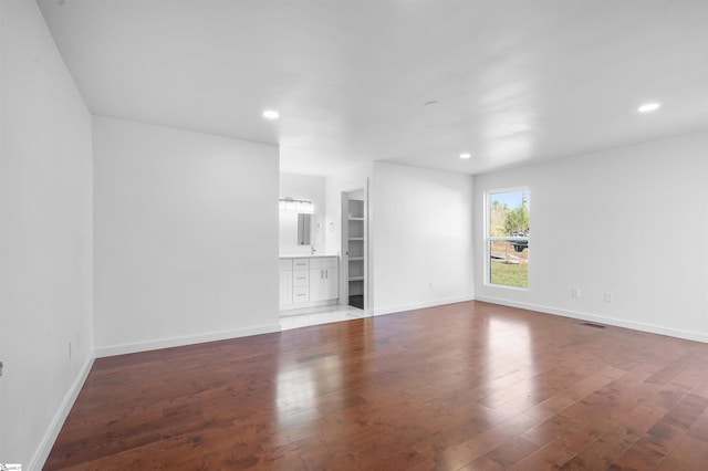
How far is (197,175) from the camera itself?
3943 mm

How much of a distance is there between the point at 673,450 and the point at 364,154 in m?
4.24

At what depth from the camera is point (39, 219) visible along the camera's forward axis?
187cm

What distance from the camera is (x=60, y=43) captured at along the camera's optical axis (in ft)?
6.99

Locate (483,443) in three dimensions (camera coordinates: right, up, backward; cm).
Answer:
(78, -126, -201)

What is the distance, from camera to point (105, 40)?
2.10m

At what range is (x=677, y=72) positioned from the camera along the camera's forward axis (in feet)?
8.16

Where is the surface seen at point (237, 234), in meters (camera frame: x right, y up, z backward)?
(-1.46, 0.01, -4.19)

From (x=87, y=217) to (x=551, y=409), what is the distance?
4.31 m

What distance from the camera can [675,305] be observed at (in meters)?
4.21

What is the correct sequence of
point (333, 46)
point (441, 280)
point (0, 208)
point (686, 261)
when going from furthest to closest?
point (441, 280)
point (686, 261)
point (333, 46)
point (0, 208)

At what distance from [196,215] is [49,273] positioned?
1.95 m

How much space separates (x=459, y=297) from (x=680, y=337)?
10.1 ft

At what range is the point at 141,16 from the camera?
1.86 meters

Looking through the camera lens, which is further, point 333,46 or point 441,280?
point 441,280

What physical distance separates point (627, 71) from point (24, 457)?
4.38 m

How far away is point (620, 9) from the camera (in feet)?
5.91

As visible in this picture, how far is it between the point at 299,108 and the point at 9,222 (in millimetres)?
2297

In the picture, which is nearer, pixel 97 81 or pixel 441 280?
pixel 97 81

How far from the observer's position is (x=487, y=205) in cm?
658

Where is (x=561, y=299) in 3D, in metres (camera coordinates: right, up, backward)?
(3.30, -1.01, -5.32)

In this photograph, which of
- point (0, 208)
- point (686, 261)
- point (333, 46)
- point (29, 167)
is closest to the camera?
point (0, 208)

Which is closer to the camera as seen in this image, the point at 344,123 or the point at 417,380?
the point at 417,380
